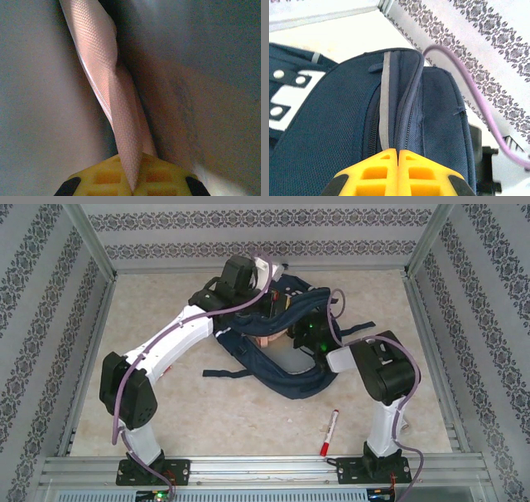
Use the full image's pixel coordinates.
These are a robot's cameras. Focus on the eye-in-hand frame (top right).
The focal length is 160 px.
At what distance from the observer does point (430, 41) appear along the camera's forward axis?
63.9cm

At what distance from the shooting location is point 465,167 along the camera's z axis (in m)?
0.10

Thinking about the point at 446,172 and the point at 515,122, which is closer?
the point at 446,172

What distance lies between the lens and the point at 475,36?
0.53m

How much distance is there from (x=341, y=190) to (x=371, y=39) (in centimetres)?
52.5

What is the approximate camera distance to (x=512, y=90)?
1.756 feet

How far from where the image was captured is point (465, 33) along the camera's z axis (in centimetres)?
54.3

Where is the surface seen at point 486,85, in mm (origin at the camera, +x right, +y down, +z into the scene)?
(327, -50, 581)

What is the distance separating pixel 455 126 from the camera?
120mm

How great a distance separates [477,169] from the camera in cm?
21.6

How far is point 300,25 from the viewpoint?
1.395 ft

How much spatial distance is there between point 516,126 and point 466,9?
1.482 feet

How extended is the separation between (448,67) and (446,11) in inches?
7.77

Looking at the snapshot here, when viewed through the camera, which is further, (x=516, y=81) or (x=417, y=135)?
(x=516, y=81)

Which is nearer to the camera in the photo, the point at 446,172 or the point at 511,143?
the point at 446,172

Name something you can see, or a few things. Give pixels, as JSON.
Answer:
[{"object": "backpack", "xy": [330, 122]}]

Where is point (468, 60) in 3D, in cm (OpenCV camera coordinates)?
(26.0, -13.9, 58.1)

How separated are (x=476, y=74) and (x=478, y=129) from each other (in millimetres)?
470
